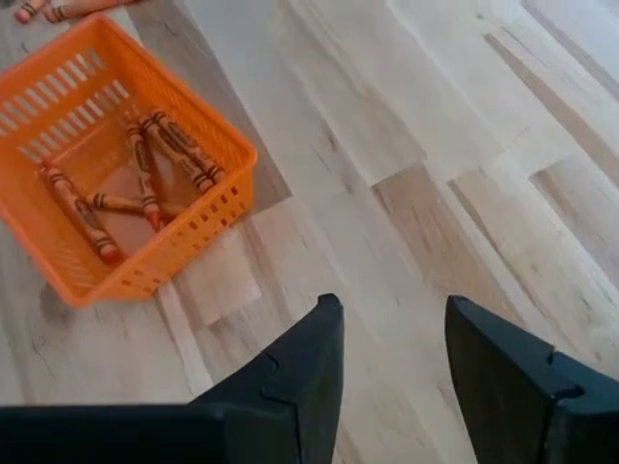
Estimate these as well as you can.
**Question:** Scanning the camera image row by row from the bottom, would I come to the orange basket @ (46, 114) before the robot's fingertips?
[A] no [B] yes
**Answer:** A

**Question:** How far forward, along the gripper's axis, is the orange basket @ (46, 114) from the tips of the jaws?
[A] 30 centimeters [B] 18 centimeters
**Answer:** B

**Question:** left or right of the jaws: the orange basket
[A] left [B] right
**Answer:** A

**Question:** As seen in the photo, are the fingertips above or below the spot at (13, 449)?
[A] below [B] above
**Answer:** B

